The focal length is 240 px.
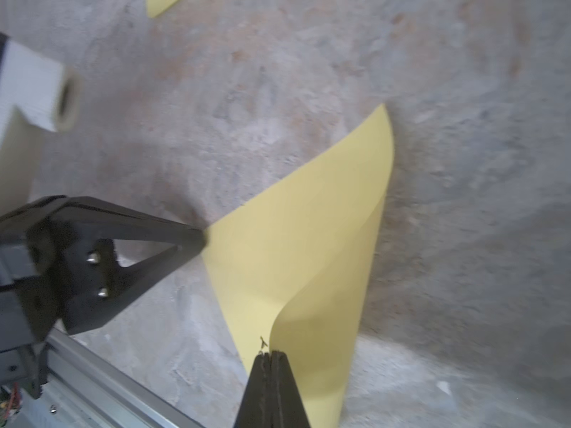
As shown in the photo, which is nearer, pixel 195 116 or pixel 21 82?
pixel 21 82

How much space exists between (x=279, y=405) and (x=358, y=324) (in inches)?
3.38

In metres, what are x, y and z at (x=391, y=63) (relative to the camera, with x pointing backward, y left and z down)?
(-0.131, -0.053, -0.071)

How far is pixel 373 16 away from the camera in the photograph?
13.4cm

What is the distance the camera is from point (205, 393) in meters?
0.178

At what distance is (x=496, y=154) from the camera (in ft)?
0.382

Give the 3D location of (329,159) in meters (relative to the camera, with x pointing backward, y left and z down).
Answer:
(-0.142, -0.025, -0.029)

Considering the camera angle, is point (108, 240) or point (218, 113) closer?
point (108, 240)

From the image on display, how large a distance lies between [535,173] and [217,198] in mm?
167

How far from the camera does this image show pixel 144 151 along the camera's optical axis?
0.648 feet

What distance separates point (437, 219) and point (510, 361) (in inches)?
2.65

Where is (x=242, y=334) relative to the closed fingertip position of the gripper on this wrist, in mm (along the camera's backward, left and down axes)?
(-73, 25, 24)

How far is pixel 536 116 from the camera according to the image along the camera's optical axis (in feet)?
0.367

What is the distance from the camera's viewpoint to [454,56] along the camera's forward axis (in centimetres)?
12.2

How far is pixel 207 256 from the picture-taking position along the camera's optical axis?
175mm

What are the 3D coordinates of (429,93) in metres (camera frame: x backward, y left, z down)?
(-0.125, -0.070, -0.054)

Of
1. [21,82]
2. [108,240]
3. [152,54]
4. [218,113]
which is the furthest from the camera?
[152,54]

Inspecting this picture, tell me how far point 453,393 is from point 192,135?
21.5 centimetres

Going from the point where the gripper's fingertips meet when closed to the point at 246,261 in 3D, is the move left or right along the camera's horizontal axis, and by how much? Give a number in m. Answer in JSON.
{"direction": "left", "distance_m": 0.022}

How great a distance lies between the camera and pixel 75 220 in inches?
4.84

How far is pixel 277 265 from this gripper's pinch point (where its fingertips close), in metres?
0.067

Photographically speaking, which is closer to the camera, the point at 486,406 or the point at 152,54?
the point at 486,406

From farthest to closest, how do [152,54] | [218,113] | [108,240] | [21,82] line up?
[152,54] → [218,113] → [108,240] → [21,82]

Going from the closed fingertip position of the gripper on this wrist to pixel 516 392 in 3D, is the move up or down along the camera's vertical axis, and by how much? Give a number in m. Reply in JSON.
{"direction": "down", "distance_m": 0.021}

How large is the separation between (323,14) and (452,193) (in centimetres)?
11.4

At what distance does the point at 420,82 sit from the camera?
0.127 meters

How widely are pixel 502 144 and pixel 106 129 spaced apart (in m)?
0.283
